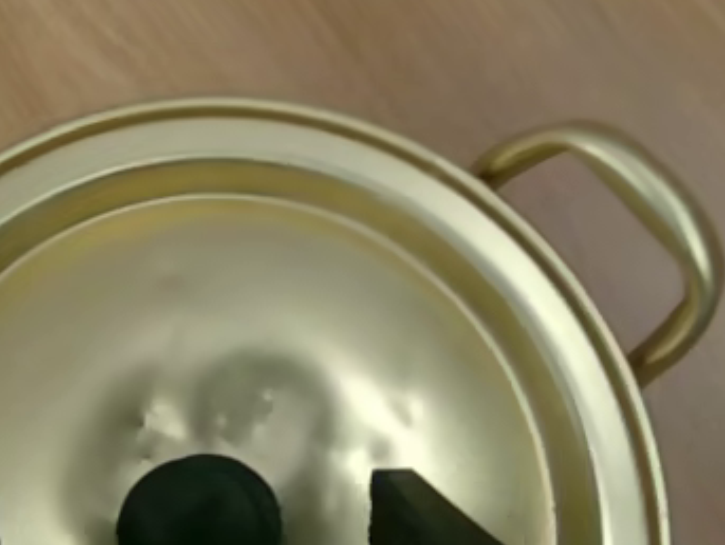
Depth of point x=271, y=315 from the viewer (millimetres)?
162 millimetres
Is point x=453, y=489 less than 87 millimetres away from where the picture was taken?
nope
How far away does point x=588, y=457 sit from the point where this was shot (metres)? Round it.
0.16 metres
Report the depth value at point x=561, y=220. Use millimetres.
248 millimetres
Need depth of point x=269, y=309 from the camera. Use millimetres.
162 millimetres
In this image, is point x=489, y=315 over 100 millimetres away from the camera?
yep
